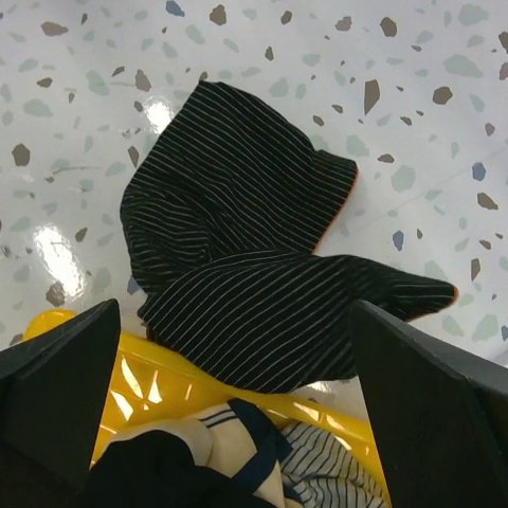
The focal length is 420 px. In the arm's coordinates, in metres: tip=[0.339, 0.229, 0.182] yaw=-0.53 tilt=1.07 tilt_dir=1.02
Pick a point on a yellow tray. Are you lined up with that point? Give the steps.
Yellow tray: pixel (156, 385)
Spot straight below the gripper: (229, 319)
Gap right in the image ≈ -0.052 m
Gap up in the image ≈ -0.043 m
Image right, in the arm's axes = (cos(yaw), sin(yaw)) = (cos(-0.53), sin(-0.53)) = (0.863, -0.506)
Image up, in the arm's axes = (-sin(yaw), cos(yaw)) = (0.506, 0.863)
Move = gap right · image right + gap up · image up = -0.052 · (0.863, -0.506) + (-0.043) · (0.506, 0.863) = (-0.067, -0.011) m
New position = tip + move = (0.339, 0.229) + (-0.067, -0.011) = (0.272, 0.218) m
Length of the move = √((-0.067)² + (-0.011)²) = 0.068 m
Lined up (within 0.02 m)? 0.068 ≥ 0.02, so no
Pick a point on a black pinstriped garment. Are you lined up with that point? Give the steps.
Black pinstriped garment: pixel (231, 203)
Spot straight below the gripper: (229, 319)
Gap right in the image ≈ 0.002 m
Gap up in the image ≈ 0.084 m
Image right, in the arm's axes = (cos(yaw), sin(yaw)) = (cos(-0.53), sin(-0.53)) = (0.863, -0.506)
Image up, in the arm's axes = (-sin(yaw), cos(yaw)) = (0.506, 0.863)
Move = gap right · image right + gap up · image up = 0.002 · (0.863, -0.506) + 0.084 · (0.506, 0.863) = (0.044, 0.071) m
New position = tip + move = (0.339, 0.229) + (0.044, 0.071) = (0.383, 0.300) m
Length of the move = √(0.044² + 0.071²) = 0.084 m
Lined up (within 0.02 m)? 0.084 ≥ 0.02, so no
